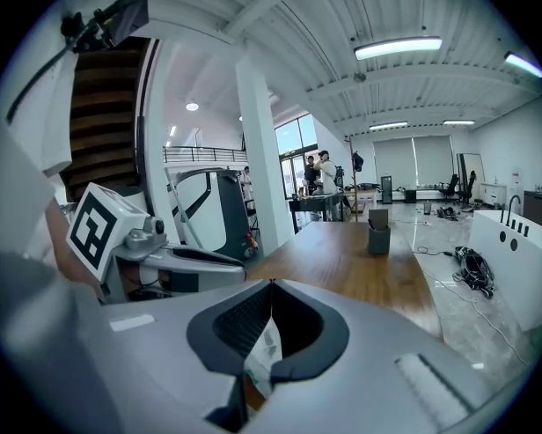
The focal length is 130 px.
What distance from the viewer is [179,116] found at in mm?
4546

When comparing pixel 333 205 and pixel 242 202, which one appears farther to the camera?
pixel 333 205

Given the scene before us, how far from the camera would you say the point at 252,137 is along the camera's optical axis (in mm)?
1122

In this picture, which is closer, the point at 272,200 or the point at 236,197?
the point at 272,200

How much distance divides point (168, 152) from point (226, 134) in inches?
128.99

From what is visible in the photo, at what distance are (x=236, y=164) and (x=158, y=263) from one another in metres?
8.114

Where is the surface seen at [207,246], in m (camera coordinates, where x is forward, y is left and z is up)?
(1.210, 0.620, -0.292)

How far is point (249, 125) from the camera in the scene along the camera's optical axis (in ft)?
3.637

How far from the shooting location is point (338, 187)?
2.428m

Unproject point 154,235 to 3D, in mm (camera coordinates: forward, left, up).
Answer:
(118, 127, -21)

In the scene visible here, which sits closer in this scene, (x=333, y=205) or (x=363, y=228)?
(x=363, y=228)

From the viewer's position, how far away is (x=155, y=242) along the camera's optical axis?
118mm

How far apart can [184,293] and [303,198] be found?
5.265 feet

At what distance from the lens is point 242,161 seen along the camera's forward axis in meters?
7.683

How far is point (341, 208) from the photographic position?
208.9 cm

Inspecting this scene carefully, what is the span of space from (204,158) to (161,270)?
7.560 m

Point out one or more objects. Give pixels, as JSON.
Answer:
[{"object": "printed pack", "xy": [264, 354]}]

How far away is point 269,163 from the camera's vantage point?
1.134 meters
